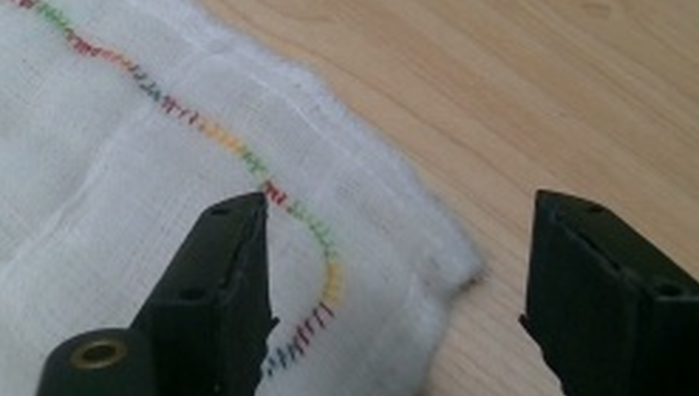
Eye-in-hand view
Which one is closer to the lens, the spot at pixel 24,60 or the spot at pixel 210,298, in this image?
the spot at pixel 210,298
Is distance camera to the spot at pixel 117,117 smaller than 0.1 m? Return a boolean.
false
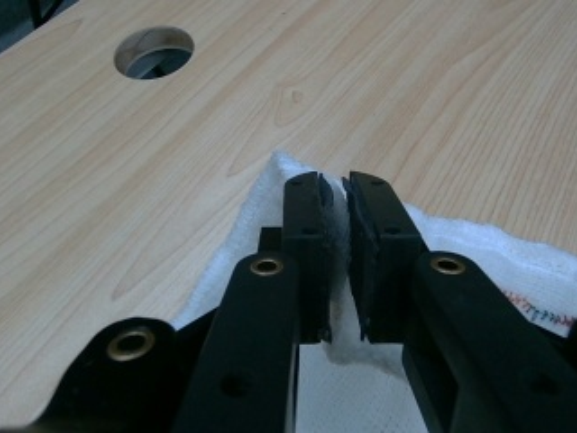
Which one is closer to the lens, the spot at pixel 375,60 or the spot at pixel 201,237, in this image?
the spot at pixel 201,237
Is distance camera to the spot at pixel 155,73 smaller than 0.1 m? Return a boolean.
false
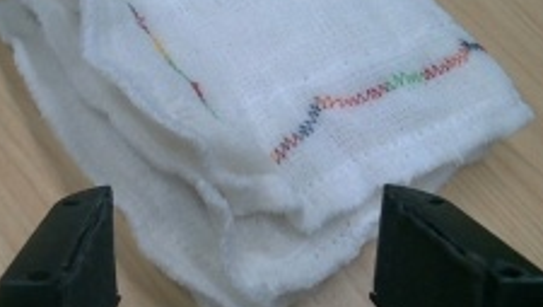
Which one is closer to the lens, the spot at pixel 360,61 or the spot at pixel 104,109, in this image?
the spot at pixel 104,109
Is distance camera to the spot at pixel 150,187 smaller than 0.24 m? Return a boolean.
true
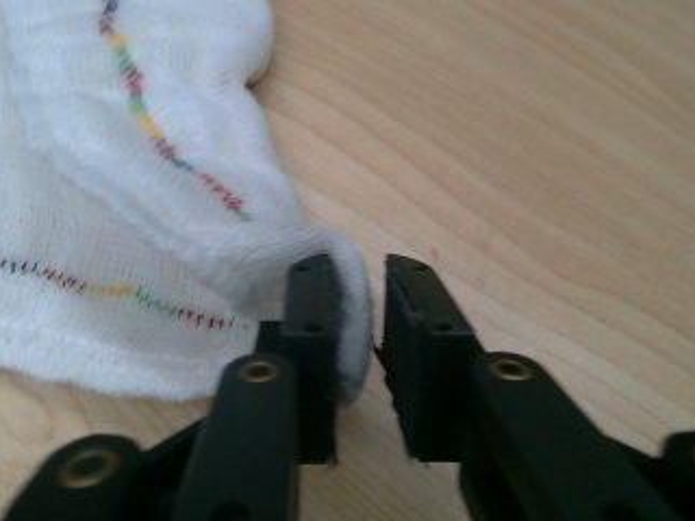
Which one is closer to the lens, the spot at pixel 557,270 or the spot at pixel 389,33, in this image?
the spot at pixel 557,270
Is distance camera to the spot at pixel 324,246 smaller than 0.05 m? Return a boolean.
false
